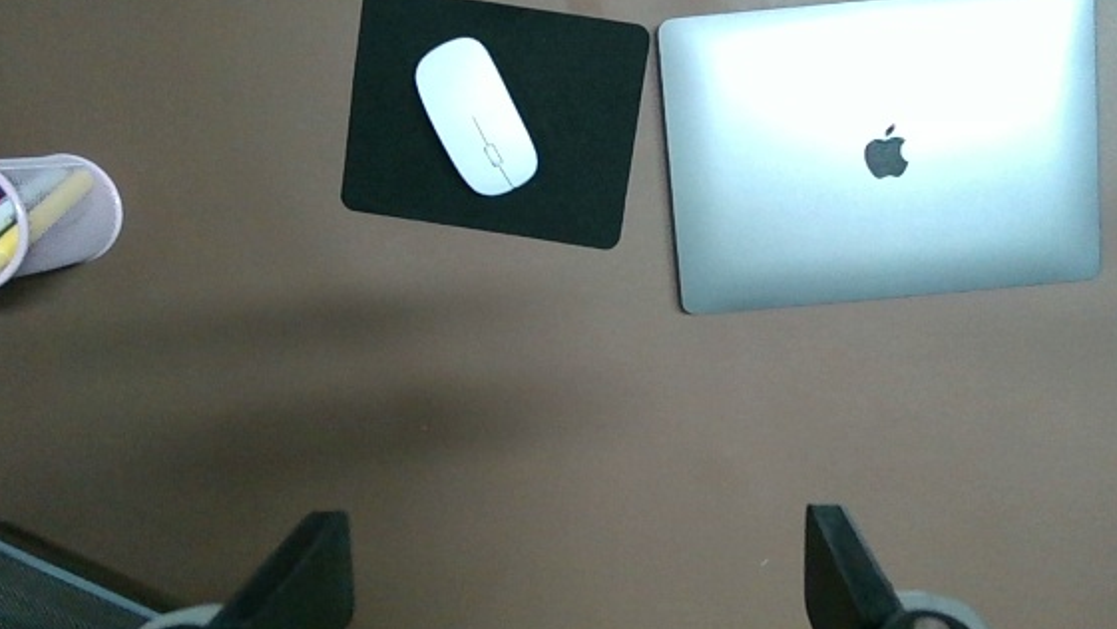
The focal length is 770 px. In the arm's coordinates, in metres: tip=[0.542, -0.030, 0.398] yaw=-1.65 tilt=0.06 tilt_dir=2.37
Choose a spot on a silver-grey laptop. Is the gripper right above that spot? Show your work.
Silver-grey laptop: pixel (879, 146)
Where the gripper would land: (637, 246)
Offset right in the image: about 0.171 m
Offset up in the image: about 0.070 m
Image right, in the arm's axes = (cos(yaw), sin(yaw)) = (cos(-1.65), sin(-1.65)) = (-0.079, -0.997)
Image up, in the arm's axes = (-sin(yaw), cos(yaw)) = (0.997, -0.079)
Move = offset right * image right + offset up * image up = 0.171 * (-0.079, -0.997) + 0.070 * (0.997, -0.079) = (0.056, -0.176) m
Target = tip + move = (0.542, -0.030) + (0.056, -0.176) = (0.598, -0.206) m
Length of the move = sqrt(0.056^2 + (-0.176)^2) = 0.185 m
Lined up (within 0.02 m)? 0.185 >= 0.02, so no
